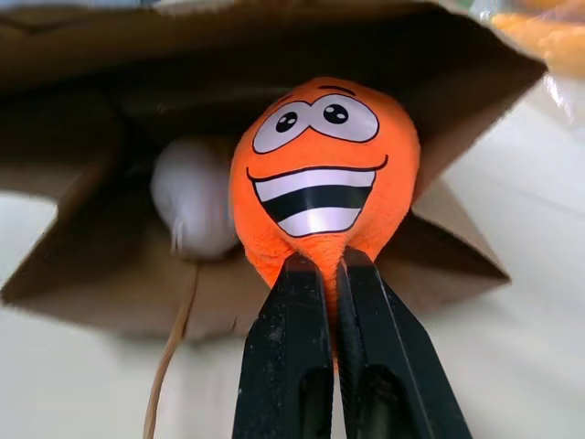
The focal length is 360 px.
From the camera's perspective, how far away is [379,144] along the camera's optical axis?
109mm

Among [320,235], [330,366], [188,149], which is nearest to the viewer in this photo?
[330,366]

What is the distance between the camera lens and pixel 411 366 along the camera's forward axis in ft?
0.199

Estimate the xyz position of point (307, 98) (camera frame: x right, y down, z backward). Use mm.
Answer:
(7, -40, -120)

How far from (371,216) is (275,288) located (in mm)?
40

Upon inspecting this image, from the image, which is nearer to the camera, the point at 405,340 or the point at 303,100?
the point at 405,340

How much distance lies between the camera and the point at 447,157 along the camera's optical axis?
0.411ft

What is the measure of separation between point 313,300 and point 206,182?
10.2 cm

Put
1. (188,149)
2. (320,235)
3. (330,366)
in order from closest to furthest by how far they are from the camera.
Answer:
(330,366), (320,235), (188,149)

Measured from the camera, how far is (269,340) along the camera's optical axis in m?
0.064

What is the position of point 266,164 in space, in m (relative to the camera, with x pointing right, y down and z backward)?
(-0.006, -0.016, -0.110)

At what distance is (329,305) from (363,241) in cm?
2.5

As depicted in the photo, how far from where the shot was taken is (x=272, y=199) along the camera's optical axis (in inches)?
4.14

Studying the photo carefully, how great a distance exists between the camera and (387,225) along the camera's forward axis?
110 millimetres

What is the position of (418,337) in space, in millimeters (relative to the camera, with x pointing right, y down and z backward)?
(24, 22, -66)

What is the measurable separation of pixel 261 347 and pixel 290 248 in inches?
1.63

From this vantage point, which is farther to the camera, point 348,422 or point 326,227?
point 326,227

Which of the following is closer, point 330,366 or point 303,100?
point 330,366

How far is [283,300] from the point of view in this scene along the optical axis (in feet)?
0.238

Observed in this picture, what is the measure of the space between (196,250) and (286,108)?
2.95 inches

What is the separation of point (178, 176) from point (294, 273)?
95mm

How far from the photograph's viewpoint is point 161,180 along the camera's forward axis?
0.161 metres

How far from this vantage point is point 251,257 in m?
0.113
